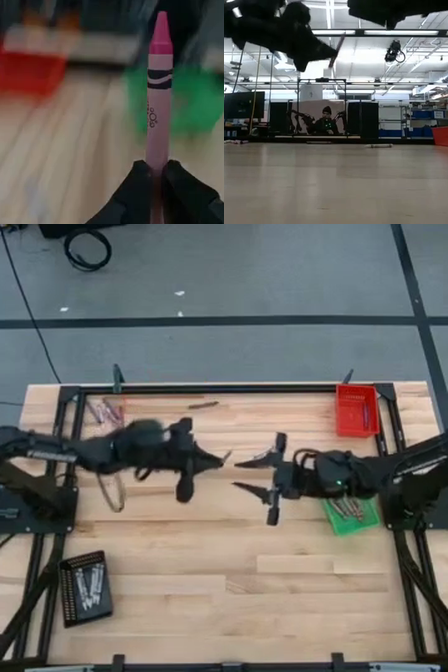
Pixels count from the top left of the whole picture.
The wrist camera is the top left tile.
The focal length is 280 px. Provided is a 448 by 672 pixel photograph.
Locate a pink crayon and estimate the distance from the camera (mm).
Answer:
[155,100], 94 mm

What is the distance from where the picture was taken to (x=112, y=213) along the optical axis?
6.4 cm

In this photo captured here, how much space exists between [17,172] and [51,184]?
51mm

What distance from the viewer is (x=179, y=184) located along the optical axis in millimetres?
80

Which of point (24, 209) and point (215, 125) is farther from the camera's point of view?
point (215, 125)

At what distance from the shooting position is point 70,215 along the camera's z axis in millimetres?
311

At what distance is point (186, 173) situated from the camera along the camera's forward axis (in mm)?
90

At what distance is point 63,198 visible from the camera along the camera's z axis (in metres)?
0.331

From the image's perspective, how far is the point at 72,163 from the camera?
38.0 cm

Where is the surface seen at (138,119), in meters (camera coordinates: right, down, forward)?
(0.040, 0.011, 0.414)

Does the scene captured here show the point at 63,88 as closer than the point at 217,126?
No

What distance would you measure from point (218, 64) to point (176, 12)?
190mm

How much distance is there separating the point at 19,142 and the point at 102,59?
0.939 ft

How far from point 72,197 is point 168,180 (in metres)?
0.267

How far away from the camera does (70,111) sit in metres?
0.482

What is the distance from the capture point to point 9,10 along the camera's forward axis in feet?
9.422

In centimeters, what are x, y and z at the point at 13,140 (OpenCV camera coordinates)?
(-14.4, 4.2, 41.7)

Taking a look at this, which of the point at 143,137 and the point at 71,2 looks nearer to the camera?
the point at 143,137
